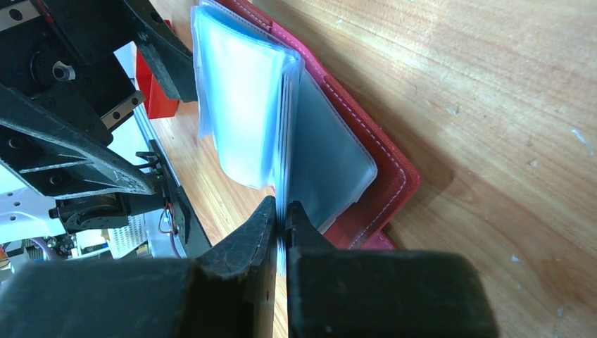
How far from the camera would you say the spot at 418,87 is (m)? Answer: Roughly 0.107m.
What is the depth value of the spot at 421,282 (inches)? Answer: About 1.2in from the camera.
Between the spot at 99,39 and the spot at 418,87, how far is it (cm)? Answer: Best guess: 21.2cm.
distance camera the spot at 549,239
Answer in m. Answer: Approximately 0.084m.
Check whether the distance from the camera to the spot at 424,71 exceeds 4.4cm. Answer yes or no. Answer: Yes
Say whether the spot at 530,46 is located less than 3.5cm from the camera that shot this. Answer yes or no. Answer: No
